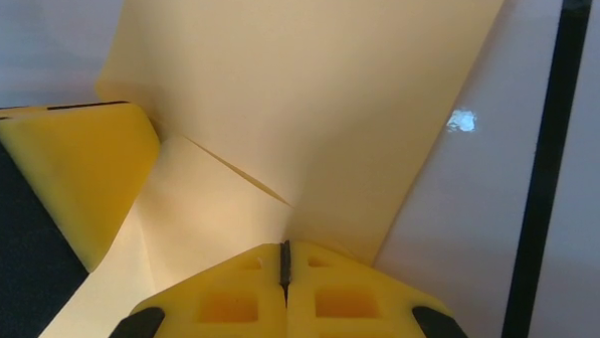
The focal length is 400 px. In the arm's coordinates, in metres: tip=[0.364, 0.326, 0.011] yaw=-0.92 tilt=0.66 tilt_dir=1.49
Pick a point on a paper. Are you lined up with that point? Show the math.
Paper: at (309, 14)
Going straight down, the gripper lands at: (291, 262)
Offset right in the image ≈ 0.007 m
Offset up in the image ≈ 0.057 m
Image right, in the arm's axes = (cos(yaw), sin(yaw)) = (cos(-0.92), sin(-0.92)) = (0.606, -0.796)
Image up, in the arm's axes = (-sin(yaw), cos(yaw)) = (0.796, 0.606)
Move = offset right · image right + offset up · image up = 0.007 · (0.606, -0.796) + 0.057 · (0.796, 0.606) = (0.050, 0.029) m
New position = tip + move = (0.364, 0.326) + (0.050, 0.029) = (0.414, 0.355) m
Distance to move = √(0.050² + 0.029²) = 0.058 m
Lined up (within 0.02 m)? 0.058 ≥ 0.02, so no
